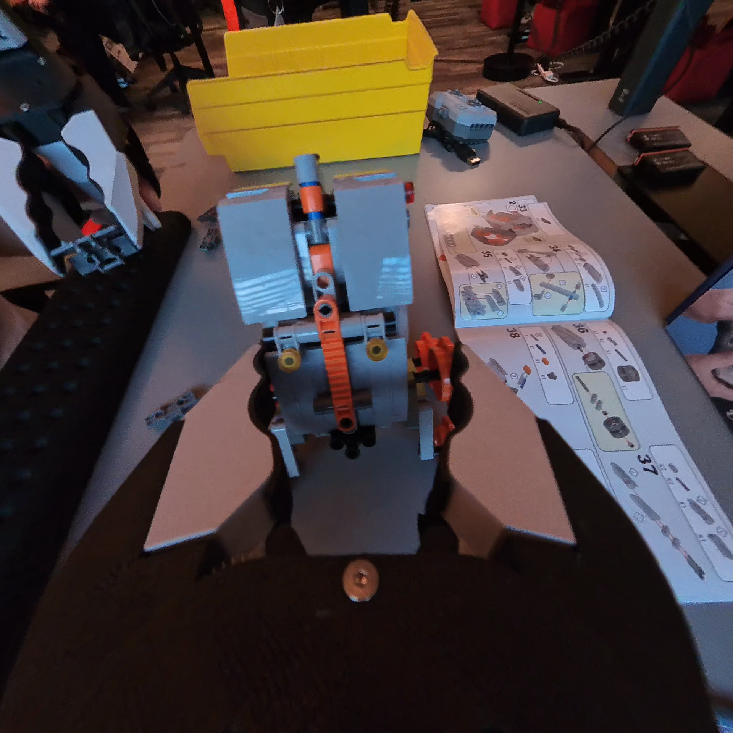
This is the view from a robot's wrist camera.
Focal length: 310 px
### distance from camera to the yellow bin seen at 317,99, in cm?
Around 36.0 centimeters

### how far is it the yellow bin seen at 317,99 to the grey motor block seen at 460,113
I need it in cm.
Around 18.0 centimeters

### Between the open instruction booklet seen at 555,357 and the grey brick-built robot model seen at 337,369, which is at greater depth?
The open instruction booklet

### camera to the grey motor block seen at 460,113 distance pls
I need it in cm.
Around 39.3 centimeters

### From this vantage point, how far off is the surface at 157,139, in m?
Around 2.257 meters

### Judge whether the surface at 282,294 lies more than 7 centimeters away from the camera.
Yes

